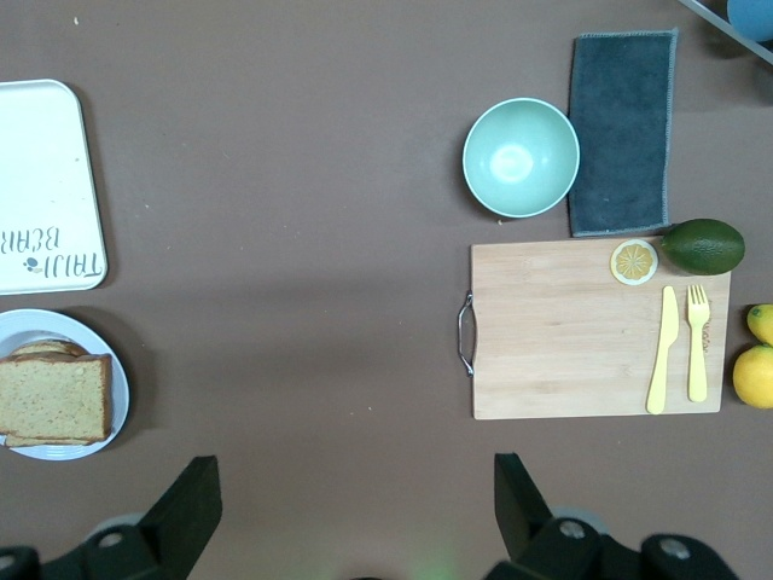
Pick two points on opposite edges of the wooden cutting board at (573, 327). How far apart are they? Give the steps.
True size ≈ 32.4 cm
Endpoints: (476, 330), (726, 323)
Size in the image = √((726 - 476)² + (330 - 323)²) = 250 px
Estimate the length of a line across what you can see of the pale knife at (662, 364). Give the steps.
True size ≈ 16.6 cm
Endpoints: (655, 414), (673, 291)
Size in the image = √((673 - 655)² + (414 - 291)²) = 124 px
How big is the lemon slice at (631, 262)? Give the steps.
True size ≈ 5.9 cm
Endpoints: (610, 262), (657, 262)
Size in the image = 657 - 610 = 47 px
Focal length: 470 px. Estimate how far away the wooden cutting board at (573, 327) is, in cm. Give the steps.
Depth = focal length · true size / size in the image = 470 · 32.4 / 250 = 60.9 cm
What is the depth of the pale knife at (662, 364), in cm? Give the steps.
Depth = focal length · true size / size in the image = 470 · 16.6 / 124 = 62.9 cm
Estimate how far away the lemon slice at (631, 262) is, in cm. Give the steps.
Depth = focal length · true size / size in the image = 470 · 5.9 / 47 = 59.0 cm
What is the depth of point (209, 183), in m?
0.603
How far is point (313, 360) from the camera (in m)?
0.638
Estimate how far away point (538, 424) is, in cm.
63.9
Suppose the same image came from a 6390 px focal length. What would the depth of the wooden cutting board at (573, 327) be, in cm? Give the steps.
Depth = focal length · true size / size in the image = 6390 · 32.4 / 250 = 828.1 cm
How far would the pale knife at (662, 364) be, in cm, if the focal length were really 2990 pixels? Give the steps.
Depth = focal length · true size / size in the image = 2990 · 16.6 / 124 = 400.3 cm
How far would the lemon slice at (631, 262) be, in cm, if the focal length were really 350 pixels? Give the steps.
Depth = focal length · true size / size in the image = 350 · 5.9 / 47 = 43.9 cm
